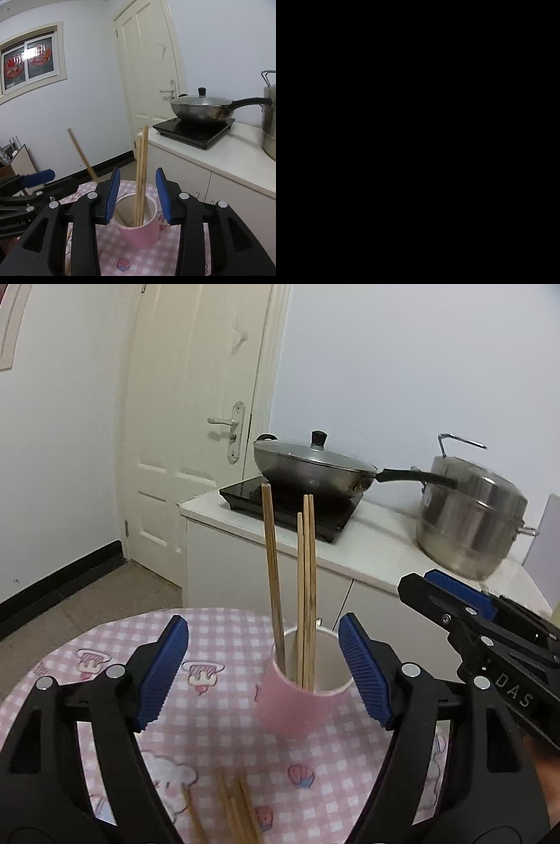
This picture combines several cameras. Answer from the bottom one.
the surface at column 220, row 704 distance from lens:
26.8 cm
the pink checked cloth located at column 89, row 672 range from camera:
24.9 cm
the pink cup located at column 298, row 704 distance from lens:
20.2 cm
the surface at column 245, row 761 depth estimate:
21.3 cm
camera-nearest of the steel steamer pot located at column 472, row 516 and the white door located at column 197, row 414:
the steel steamer pot
